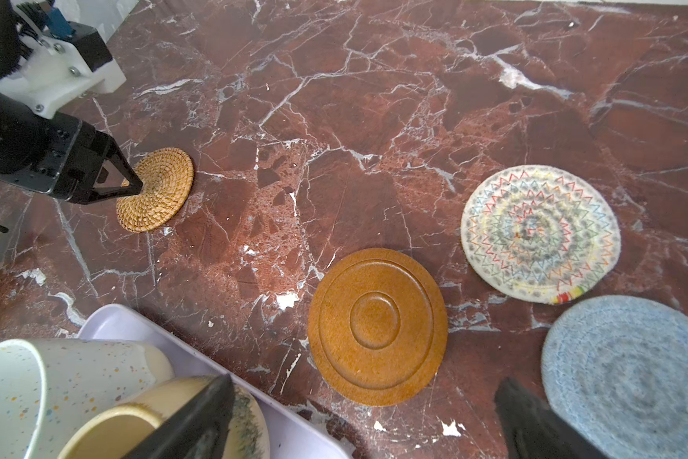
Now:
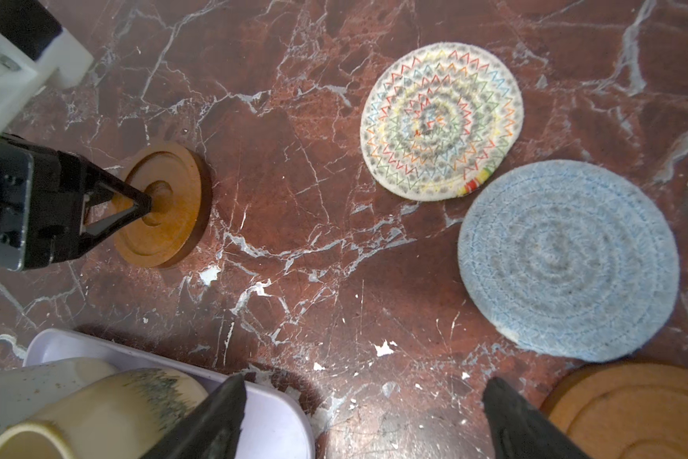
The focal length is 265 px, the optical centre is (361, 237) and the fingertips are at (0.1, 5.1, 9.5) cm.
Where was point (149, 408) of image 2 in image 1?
[234, 425]
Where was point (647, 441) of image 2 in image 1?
out of view
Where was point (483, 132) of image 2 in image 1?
[581, 254]
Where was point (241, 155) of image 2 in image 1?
[342, 202]
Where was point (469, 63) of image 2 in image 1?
[574, 191]
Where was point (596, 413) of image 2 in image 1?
out of view
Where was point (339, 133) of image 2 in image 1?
[440, 212]
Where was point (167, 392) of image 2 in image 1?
[245, 411]
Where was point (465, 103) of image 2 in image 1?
[566, 223]
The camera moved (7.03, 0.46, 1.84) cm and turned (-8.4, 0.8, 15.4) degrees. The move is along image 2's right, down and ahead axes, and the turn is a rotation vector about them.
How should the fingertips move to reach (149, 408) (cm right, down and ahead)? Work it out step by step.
Same point in image 1: (234, 425)
Lens distortion: small
With the camera's turn undone = (234, 425) rotated by (8.4, -0.8, -15.4) degrees = (286, 397)
Disparity in x = 286 - 149 = 137 px
Pixels from centre = 286 - 361 = -75 px
Depth = (focal length · move right - pixels from centre · move ahead) / disparity = (265 · 7.03 - (-75) · 1.84) / 137 = (1862.95 - (-138)) / 137 = 2000.95 / 137 = 14.6 cm
Right of the camera ≈ -11.7 cm
Down from the camera ≈ 8.8 cm
From the fingertips = (right, down, depth) - fingertips = (-11.7, 8.8, 14.6) - (0.1, 5.1, 9.5) = (-11.8, 3.7, 5.1) cm
Would the fingertips close on that exact spot? no
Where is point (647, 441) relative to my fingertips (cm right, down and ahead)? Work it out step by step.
Same point in image 1: out of view, so can't triangulate
Depth by eye ≈ 13.1 cm
Right of the camera ≈ 14.2 cm
Down from the camera ≈ 9.4 cm
From the fingertips = (right, down, depth) - fingertips = (14.2, 9.4, 13.1) - (0.1, 5.1, 9.5) = (14.1, 4.3, 3.6) cm
Would the fingertips close on that exact spot? no
